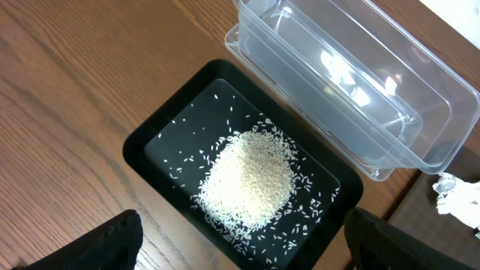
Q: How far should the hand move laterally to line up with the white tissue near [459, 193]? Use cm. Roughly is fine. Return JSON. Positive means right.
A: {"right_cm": 31}
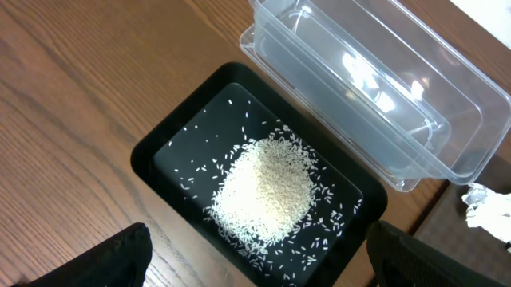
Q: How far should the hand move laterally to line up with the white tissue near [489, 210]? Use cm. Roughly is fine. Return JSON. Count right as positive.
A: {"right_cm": 31}
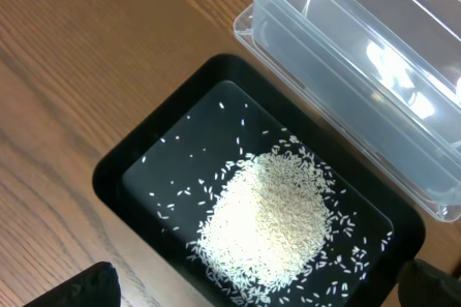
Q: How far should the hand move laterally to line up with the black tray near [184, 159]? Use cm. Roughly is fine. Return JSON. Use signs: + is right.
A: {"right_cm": -7}
